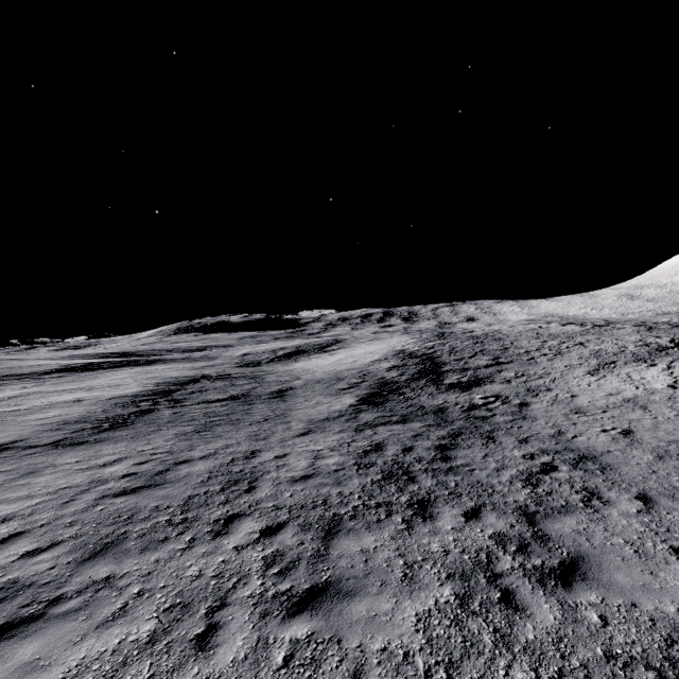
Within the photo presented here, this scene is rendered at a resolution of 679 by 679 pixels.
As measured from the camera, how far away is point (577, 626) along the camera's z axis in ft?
14.4

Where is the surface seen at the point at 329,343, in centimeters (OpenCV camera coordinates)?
(-145, 53, 4884)

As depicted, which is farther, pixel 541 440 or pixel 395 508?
pixel 541 440

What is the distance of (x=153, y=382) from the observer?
24578 mm

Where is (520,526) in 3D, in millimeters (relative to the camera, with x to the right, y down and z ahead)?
(3551, 3676, 6664)

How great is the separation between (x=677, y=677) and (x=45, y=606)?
26.3 feet

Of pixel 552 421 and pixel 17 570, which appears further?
pixel 552 421

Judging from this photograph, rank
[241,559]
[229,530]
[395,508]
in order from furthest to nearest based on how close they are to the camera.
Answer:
[395,508]
[229,530]
[241,559]

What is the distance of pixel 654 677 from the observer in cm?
373

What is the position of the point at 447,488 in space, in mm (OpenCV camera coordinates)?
(2649, 3667, 8352)

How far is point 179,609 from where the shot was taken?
15.5 ft

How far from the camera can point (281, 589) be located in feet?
16.6

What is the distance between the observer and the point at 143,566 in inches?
223

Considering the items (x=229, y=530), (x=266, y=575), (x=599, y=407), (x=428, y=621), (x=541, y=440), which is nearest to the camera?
(x=428, y=621)

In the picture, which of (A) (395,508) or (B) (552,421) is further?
(B) (552,421)

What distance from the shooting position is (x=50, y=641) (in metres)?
4.29

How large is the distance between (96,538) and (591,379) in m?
24.1

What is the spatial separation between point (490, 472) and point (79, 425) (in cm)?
1600

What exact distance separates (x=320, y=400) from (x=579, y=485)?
40.8ft

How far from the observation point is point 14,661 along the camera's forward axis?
4.03 metres

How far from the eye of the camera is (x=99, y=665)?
3.95 m

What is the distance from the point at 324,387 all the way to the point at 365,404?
4818mm

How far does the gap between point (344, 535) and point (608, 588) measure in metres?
4.13
